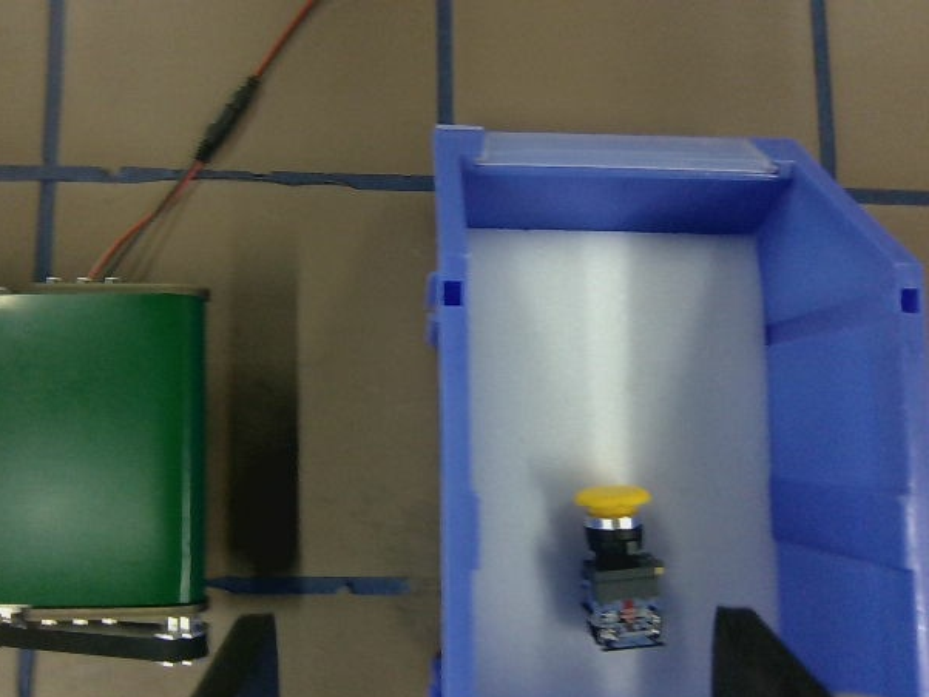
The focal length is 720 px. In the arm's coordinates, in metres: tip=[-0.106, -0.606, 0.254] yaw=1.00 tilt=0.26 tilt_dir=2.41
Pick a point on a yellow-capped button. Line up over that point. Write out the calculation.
Yellow-capped button: at (616, 563)
Spot straight below the gripper: (458, 562)
Error right in the image ≈ 0.085 m
Error up in the image ≈ -0.013 m
Image right, in the arm's axes = (cos(yaw), sin(yaw)) = (cos(1.00), sin(1.00)) = (0.540, 0.841)
Image up, in the arm's axes = (-sin(yaw), cos(yaw)) = (-0.841, 0.540)
Move = error right × image right + error up × image up = 0.085 × (0.540, 0.841) + (-0.013) × (-0.841, 0.540) = (0.057, 0.064) m
Goal = tip + move = (-0.106, -0.606) + (0.057, 0.064) = (-0.049, -0.542) m
Length of the move = √(0.057² + 0.064²) = 0.086 m
Lined up already (within 0.02 m)? 0.086 ≥ 0.02, so no
